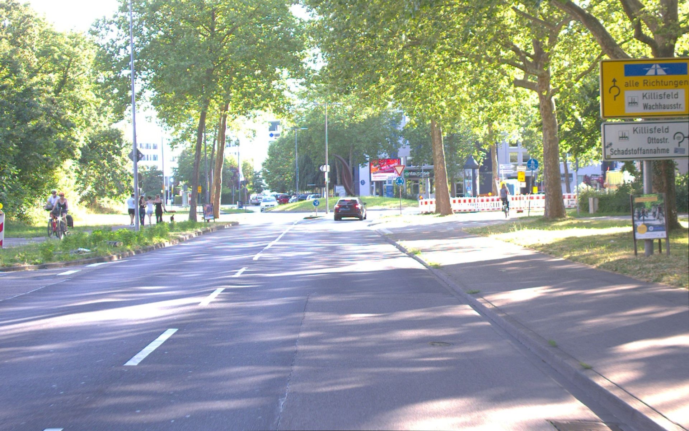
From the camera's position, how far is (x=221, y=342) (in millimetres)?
12583

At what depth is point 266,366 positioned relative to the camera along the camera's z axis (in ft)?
35.2

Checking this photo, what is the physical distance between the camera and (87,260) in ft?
96.2

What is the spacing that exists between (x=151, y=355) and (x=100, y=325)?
10.6 ft

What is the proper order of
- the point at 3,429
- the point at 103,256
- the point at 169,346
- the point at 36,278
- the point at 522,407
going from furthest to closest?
the point at 103,256 → the point at 36,278 → the point at 169,346 → the point at 522,407 → the point at 3,429

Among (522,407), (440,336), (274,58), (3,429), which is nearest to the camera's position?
(3,429)

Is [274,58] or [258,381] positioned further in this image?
[274,58]

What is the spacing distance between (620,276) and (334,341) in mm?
9793

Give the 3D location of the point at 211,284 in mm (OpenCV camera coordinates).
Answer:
(-2219, 1236, 20797)

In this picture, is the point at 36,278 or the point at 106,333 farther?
the point at 36,278

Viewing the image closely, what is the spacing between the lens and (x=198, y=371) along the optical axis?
10434 millimetres

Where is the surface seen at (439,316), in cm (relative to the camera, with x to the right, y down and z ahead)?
(124, 133, 1565)

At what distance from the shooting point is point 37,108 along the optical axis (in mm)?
72049

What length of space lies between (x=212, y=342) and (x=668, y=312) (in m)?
5.55

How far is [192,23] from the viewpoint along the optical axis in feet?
205

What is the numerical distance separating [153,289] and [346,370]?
33.4 ft

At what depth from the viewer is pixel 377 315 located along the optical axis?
15.8 meters

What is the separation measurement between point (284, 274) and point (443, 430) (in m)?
15.9

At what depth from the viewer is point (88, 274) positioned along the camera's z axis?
2499 cm

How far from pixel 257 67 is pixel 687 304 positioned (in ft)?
161

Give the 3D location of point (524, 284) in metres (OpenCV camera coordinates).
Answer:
(2.92, 1.17, 19.67)

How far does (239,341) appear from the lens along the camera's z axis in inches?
493

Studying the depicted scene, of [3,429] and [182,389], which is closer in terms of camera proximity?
[3,429]
